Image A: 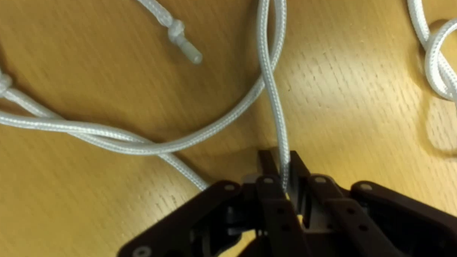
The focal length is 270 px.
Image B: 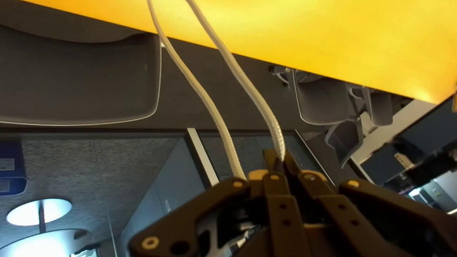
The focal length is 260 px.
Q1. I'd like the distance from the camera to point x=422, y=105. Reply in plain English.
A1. Point x=422, y=105 sits about 134.5 inches away.

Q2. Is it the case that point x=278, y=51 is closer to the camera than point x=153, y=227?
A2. no

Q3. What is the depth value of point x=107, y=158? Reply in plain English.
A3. Roughly 107.0 inches from the viewpoint.

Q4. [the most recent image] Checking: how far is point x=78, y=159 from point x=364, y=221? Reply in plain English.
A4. approx 113.7 inches

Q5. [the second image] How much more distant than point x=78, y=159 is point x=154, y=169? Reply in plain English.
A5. It's 26.8 inches deeper.

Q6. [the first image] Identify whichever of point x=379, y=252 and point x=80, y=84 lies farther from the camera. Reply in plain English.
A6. point x=80, y=84

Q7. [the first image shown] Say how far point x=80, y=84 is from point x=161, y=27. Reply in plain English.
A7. 2.3 inches or so.

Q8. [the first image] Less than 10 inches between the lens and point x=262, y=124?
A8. yes

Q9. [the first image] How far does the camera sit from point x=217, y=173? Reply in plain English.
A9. It's about 7.0 inches away.

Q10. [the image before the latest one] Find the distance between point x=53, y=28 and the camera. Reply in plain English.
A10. It's 6.1 inches away.

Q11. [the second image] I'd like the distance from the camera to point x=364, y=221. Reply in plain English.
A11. Point x=364, y=221 sits about 3.5 inches away.

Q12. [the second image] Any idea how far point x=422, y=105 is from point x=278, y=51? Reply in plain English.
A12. It's about 134.7 inches.

